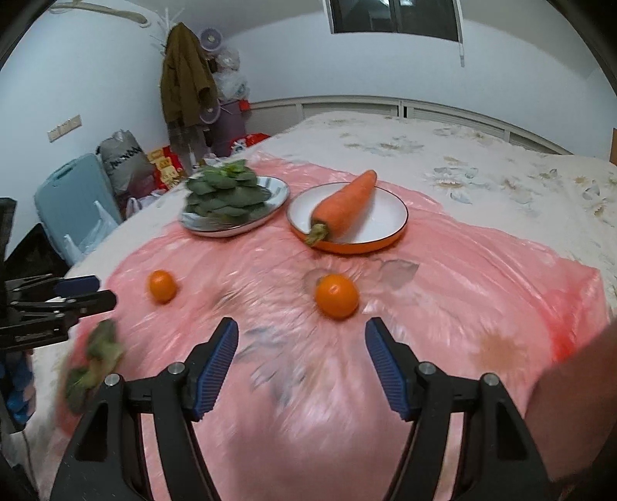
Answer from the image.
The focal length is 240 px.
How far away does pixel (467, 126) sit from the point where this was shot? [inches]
45.9
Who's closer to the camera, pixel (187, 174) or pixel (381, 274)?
pixel (381, 274)
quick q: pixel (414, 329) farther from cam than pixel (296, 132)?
no
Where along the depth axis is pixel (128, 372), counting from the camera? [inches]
6.8
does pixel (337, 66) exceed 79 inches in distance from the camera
no
